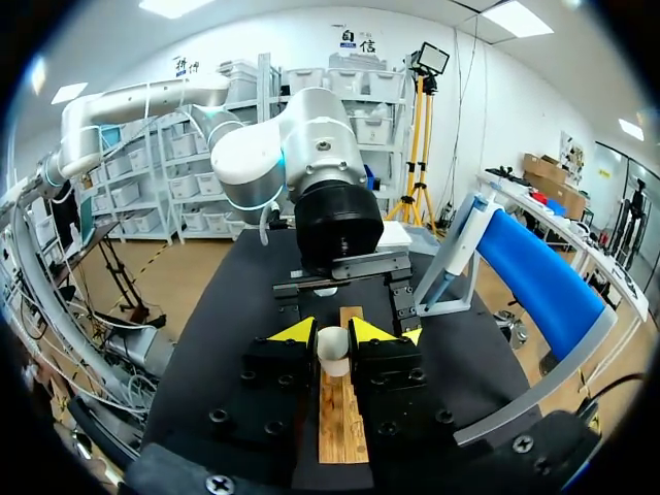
Given the spot at (x=231, y=98) and the spot at (x=170, y=171), return the one farther from the camera.
spot at (x=170, y=171)
Find how much deeper the spot at (x=194, y=185) is than the spot at (x=215, y=338) in this image. Use meters. Round it. Just the number.
1.5
Let me know the depth of the spot at (x=479, y=179). Use meters. Round it. Just the number.
2.0
does the spot at (x=305, y=202) exceed 0.4 m in distance from the camera
No.
What is the Euclidean distance between the spot at (x=479, y=179) and the spot at (x=215, y=338) in meters? Round it. Just the number.
2.6
Length of the straight line joining the spot at (x=231, y=98) and the spot at (x=170, y=171) in meters? Round it. Just the number.
1.4
how far is it the spot at (x=305, y=202) to the spot at (x=194, y=185)
Use meters. Round it. Just the number.
2.2
The spot at (x=400, y=123) closer than 1 m to the lens?
No.
